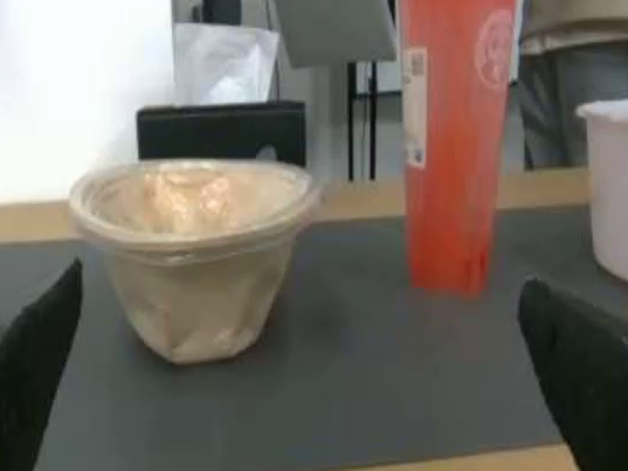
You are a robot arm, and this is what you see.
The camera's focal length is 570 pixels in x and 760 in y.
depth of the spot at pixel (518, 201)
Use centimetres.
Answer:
69.8 cm.
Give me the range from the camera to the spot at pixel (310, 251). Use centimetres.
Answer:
51.1 cm.
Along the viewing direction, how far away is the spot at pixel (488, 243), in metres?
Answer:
0.411 m.
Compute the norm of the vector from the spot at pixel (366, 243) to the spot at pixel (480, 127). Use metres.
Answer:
0.171 m.
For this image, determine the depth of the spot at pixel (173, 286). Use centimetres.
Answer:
27.5 cm.
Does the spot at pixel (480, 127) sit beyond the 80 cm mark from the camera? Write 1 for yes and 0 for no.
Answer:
0
